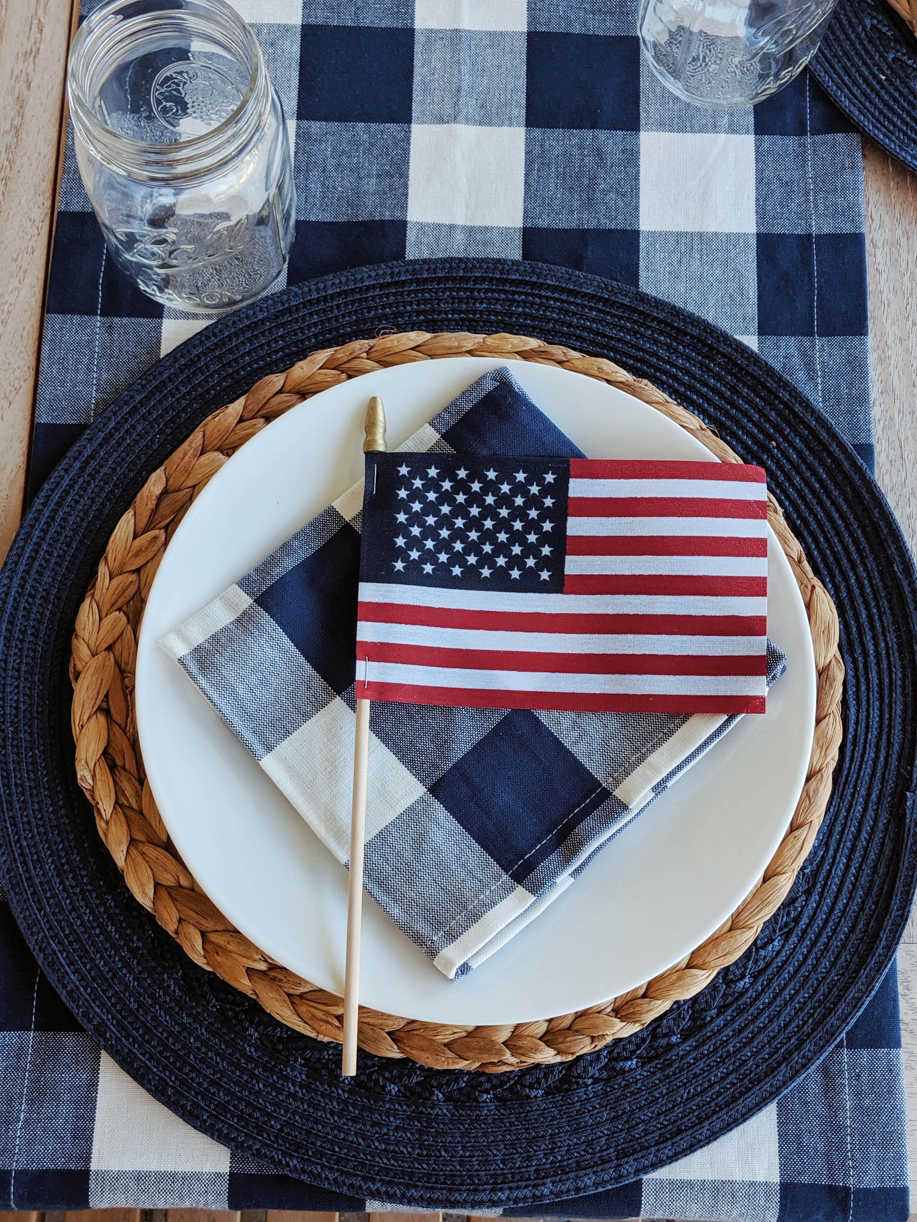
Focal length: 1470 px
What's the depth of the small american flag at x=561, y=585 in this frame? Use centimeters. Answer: 56.4
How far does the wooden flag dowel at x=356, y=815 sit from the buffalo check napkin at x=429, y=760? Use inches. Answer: 1.4
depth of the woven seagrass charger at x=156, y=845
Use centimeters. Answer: 58.6
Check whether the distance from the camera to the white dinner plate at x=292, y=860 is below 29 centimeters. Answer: no
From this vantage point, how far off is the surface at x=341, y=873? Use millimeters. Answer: 564
